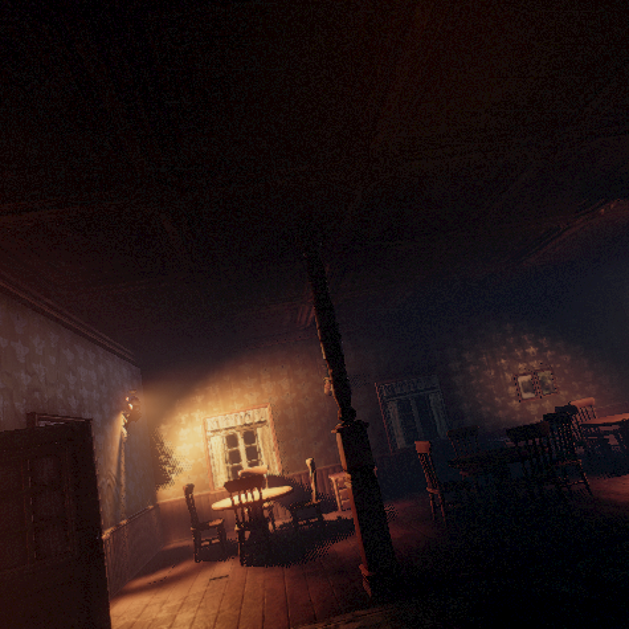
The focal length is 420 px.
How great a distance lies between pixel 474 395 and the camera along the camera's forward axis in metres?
9.87

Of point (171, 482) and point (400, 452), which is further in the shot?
point (400, 452)

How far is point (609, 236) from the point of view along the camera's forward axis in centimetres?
774

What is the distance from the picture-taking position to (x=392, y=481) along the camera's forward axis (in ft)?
29.8

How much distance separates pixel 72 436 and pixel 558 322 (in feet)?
35.3

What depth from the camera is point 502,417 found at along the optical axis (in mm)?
9785

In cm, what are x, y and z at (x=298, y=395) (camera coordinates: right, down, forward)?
(-37, 186, 944)

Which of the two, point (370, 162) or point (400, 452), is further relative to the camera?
point (400, 452)

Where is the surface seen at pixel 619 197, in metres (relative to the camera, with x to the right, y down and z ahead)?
(4.20, -1.58, 6.13)

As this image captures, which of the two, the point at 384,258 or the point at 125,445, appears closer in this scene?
the point at 384,258

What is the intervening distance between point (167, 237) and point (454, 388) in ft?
25.0

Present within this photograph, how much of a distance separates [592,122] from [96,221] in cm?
474

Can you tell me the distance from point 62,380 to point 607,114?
672cm

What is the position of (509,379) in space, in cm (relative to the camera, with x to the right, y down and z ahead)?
(461, 158, 1008)

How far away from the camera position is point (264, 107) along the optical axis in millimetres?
3146

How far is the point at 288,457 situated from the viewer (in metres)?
9.02

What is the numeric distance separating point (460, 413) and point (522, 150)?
22.0 feet

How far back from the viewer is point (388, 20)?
272 cm

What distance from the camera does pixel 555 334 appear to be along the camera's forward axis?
10534mm

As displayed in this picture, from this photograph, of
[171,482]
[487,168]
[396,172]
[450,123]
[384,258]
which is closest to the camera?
[450,123]

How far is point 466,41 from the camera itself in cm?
300

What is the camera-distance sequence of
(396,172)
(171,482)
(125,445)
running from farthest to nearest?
(171,482) → (125,445) → (396,172)

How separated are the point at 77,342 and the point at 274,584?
4.37 meters
